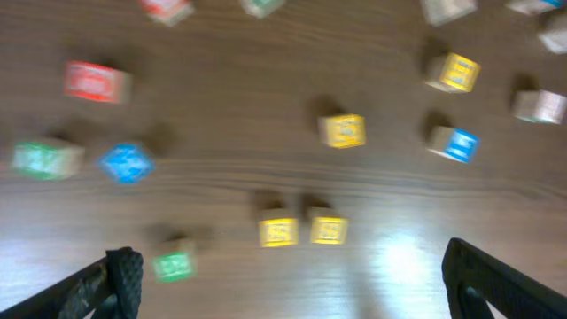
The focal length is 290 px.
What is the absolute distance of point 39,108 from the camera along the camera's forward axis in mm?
274

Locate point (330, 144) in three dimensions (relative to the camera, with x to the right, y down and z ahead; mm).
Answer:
(48, -16, 297)

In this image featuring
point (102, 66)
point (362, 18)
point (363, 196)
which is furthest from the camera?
point (363, 196)

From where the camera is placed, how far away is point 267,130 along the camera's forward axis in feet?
1.03

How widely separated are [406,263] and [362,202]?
0.364ft

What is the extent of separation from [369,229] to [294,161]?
0.432 ft

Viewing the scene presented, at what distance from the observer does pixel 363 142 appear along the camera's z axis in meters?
0.33

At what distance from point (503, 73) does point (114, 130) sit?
1.460 ft

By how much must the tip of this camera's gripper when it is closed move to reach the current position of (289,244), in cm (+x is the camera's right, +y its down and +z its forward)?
(0.6, 5.7, 21.7)

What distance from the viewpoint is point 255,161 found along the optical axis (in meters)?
0.32

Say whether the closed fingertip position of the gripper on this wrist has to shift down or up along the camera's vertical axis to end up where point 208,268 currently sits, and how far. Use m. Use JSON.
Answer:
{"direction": "down", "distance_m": 0.093}

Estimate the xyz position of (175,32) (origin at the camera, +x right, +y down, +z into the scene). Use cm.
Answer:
(-10.6, -12.5, 28.0)

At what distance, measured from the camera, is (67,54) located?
0.883 ft

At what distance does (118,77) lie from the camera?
0.27m

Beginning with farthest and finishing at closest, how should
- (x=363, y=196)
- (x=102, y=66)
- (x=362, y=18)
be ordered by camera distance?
(x=363, y=196) → (x=362, y=18) → (x=102, y=66)

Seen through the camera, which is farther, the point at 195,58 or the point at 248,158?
the point at 248,158

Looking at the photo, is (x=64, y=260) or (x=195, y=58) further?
(x=64, y=260)

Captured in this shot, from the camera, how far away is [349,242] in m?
0.36

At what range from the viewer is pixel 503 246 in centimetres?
39.7

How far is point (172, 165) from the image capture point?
0.30 meters

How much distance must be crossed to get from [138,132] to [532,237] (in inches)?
20.80

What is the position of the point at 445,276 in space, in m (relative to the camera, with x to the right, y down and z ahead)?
(0.044, 0.032, 0.078)

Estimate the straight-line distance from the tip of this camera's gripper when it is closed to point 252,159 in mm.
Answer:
227

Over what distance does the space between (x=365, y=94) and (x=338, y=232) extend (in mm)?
157

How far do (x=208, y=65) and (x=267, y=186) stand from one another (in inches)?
5.63

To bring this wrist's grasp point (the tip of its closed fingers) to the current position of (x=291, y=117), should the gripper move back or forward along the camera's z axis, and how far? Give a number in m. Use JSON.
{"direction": "forward", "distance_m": 0.219}

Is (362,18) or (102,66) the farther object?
(362,18)
